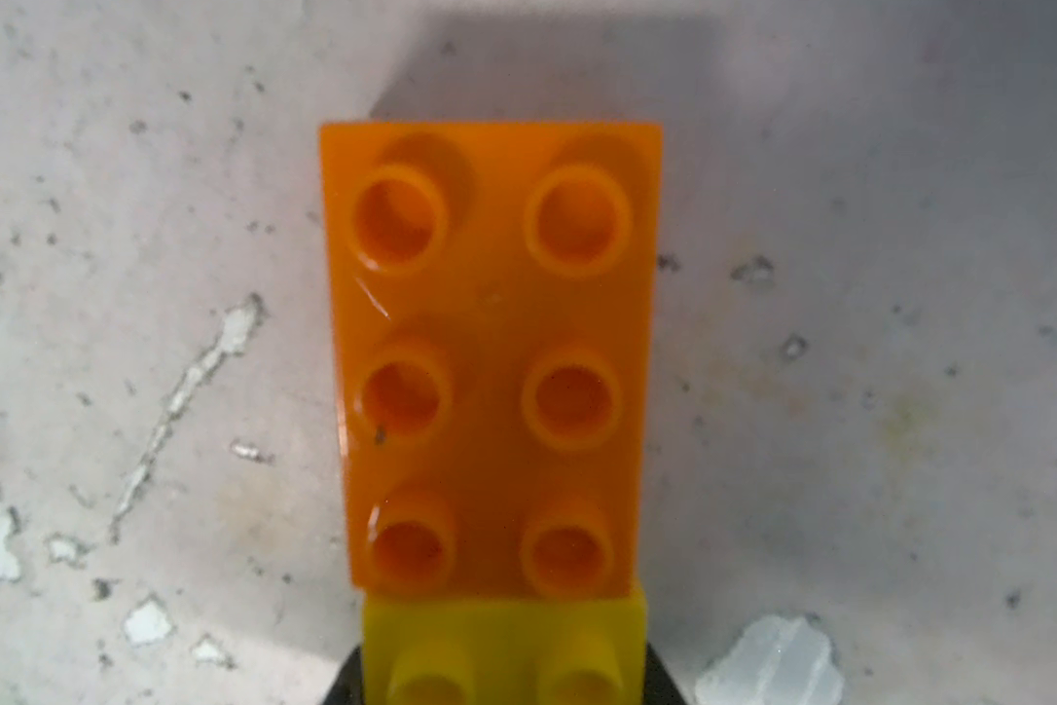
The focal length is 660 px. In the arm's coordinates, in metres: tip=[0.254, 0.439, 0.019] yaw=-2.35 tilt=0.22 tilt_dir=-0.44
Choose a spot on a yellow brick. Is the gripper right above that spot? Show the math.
Yellow brick: at (501, 700)
Going straight down, the gripper lands at: (490, 668)
Offset right in the image ~ 0.002 m
Offset up in the image ~ 0.012 m (measured parallel to the ground, though from here the point appears below the landing spot)
Image right, in the arm's axes = (cos(yaw), sin(yaw)) = (cos(-2.35), sin(-2.35)) = (-0.703, -0.711)
Image up, in the arm's axes = (-sin(yaw), cos(yaw)) = (0.711, -0.703)
Move = offset right * image right + offset up * image up = 0.002 * (-0.703, -0.711) + 0.012 * (0.711, -0.703) = (0.007, -0.010) m
Goal = tip + move = (0.254, 0.439) + (0.007, -0.010) = (0.261, 0.429) m
Distance to move = sqrt(0.007**2 + (-0.010)**2) = 0.012 m
Lined up (within 0.02 m)? 0.012 < 0.02, so yes
